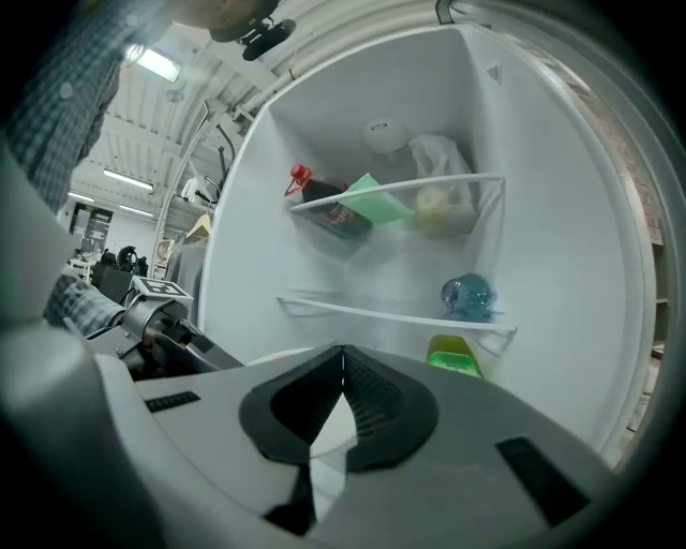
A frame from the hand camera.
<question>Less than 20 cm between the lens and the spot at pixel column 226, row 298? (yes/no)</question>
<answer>No</answer>
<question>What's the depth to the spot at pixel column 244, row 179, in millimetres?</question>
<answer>256 mm</answer>
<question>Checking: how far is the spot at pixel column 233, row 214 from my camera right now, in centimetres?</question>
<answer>24.6 cm</answer>
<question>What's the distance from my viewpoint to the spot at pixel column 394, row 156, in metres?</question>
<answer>0.376 m</answer>
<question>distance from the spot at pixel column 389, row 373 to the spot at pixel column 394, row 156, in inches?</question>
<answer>19.3 in</answer>
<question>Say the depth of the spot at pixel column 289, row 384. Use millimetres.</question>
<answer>61 mm</answer>
